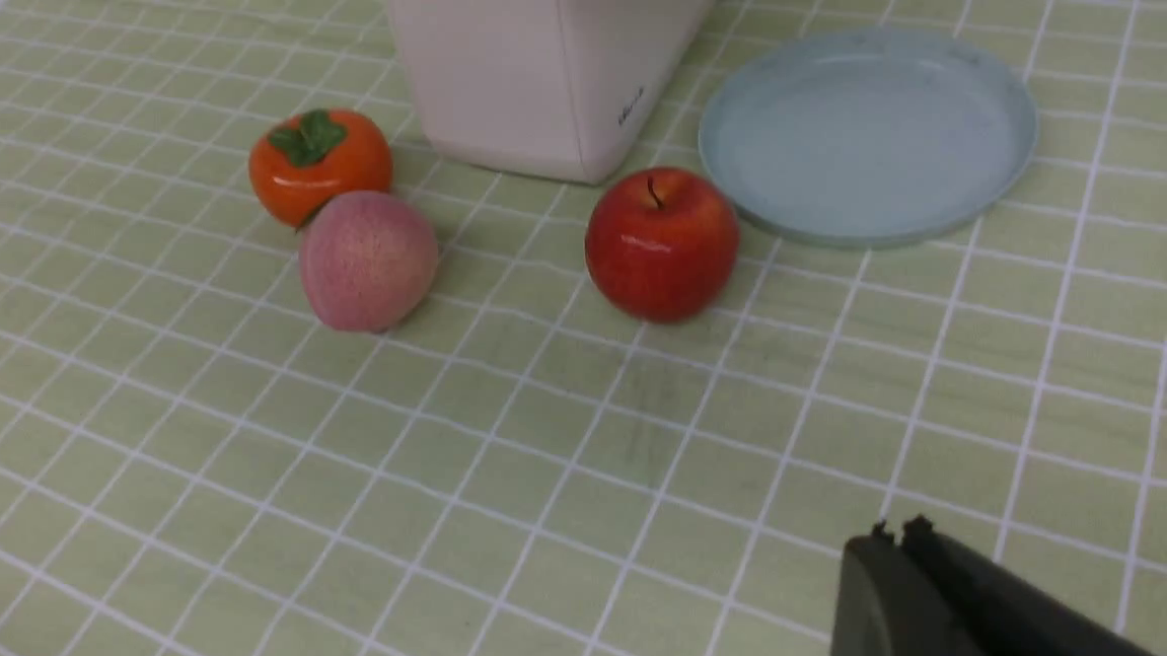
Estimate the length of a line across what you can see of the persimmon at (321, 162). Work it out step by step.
True size ≈ 8.8 cm
Edges: (254, 190), (384, 136)
Apparent size = √((384 − 254)² + (190 − 136)²) = 141 px
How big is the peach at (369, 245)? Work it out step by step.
True size ≈ 7.8 cm
Edges: (369, 191), (369, 332)
Apparent size = 332 − 191 = 141 px
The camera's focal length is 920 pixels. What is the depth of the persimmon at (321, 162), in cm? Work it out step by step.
Distance = focal length × true size ÷ apparent size = 920 × 8.8 ÷ 141 = 57.4 cm
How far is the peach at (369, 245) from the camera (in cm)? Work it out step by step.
Distance = focal length × true size ÷ apparent size = 920 × 7.8 ÷ 141 = 50.9 cm
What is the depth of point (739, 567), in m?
0.413
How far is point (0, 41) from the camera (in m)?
0.894
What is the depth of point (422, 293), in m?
0.528
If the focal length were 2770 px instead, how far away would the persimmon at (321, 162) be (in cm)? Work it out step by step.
Distance = focal length × true size ÷ apparent size = 2770 × 8.8 ÷ 141 = 172.9 cm
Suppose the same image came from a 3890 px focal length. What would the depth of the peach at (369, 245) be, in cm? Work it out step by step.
Distance = focal length × true size ÷ apparent size = 3890 × 7.8 ÷ 141 = 215.2 cm
